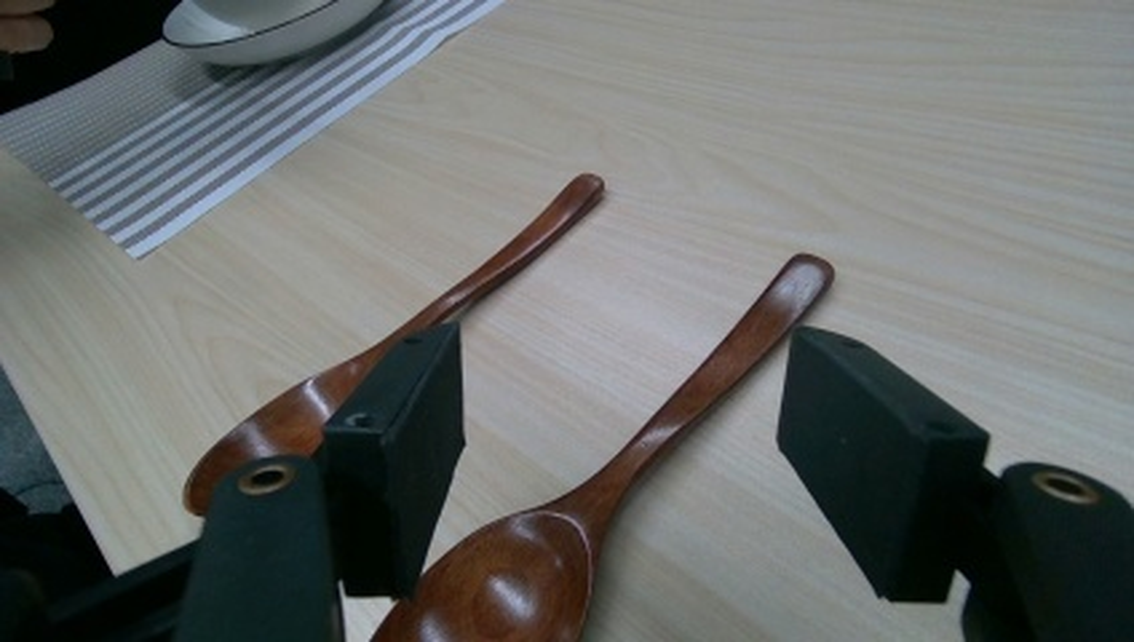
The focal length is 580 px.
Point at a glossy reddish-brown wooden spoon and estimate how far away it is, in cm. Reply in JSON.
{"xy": [282, 432], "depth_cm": 19.2}
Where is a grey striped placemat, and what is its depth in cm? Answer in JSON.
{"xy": [148, 140], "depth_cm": 38.6}
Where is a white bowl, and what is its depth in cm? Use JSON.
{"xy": [284, 28], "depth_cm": 37.5}
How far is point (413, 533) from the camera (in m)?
0.07
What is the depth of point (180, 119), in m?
0.40
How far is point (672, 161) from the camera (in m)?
0.25
